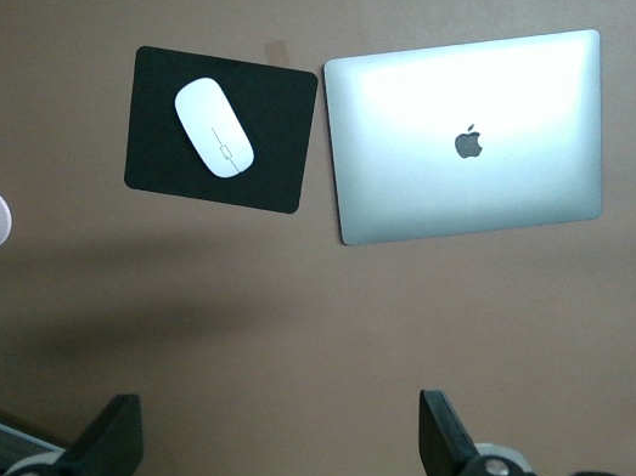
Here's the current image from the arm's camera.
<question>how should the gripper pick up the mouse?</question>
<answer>grip it gently across its narrow sides and lift it straight up.</answer>
<question>Which is nearer to the camera, would you say: point [584, 153] or point [625, 464]?</question>
<answer>point [584, 153]</answer>
<question>Could you estimate how far the table located at [281, 438] is from the camera, in millimeters?</question>
<answer>616 mm</answer>
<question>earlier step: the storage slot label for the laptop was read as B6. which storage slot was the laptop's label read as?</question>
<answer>it was read as slot B6.</answer>
<question>Depth reading at point [399, 434], in millimeters?</question>
<answer>614 mm</answer>
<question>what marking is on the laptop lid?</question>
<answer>a dark apple logo</answer>
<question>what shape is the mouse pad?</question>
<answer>it's a rectangle with rounded corners.</answer>
